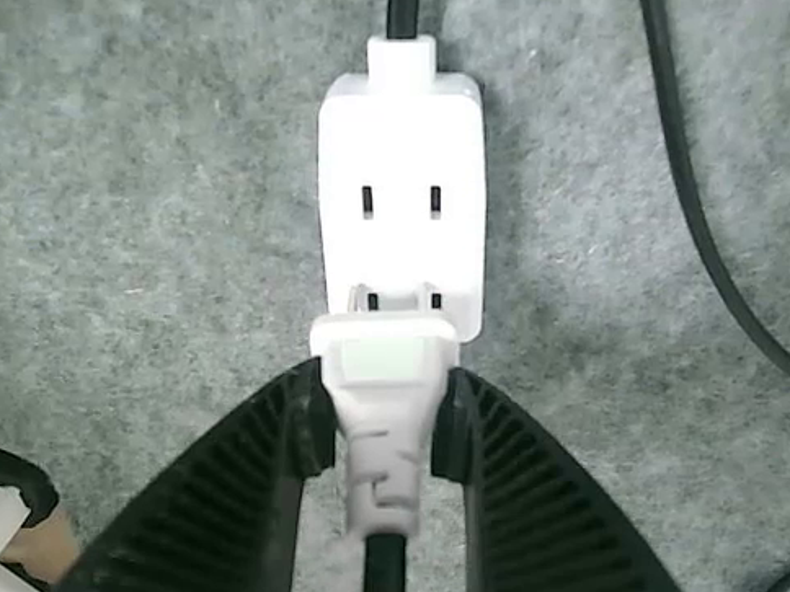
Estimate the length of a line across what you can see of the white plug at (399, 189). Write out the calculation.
Physical size ~ 2.9 cm
Edge pixels: (319, 189), (485, 189)
Size in the image = 485 - 319 = 166 px
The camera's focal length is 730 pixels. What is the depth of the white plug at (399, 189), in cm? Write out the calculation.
Depth = focal length * physical size / size in the image = 730 * 2.9 / 166 = 12.8 cm
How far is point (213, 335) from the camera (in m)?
0.17
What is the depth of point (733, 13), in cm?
12.7
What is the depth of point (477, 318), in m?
0.14
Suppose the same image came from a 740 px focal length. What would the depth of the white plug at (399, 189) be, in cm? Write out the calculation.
Depth = focal length * physical size / size in the image = 740 * 2.9 / 166 = 12.9 cm
